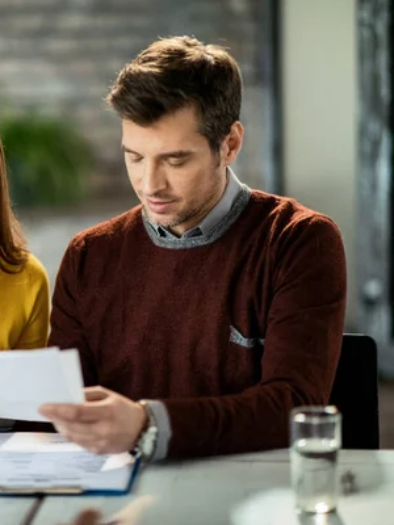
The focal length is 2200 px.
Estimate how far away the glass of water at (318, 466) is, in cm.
280.0
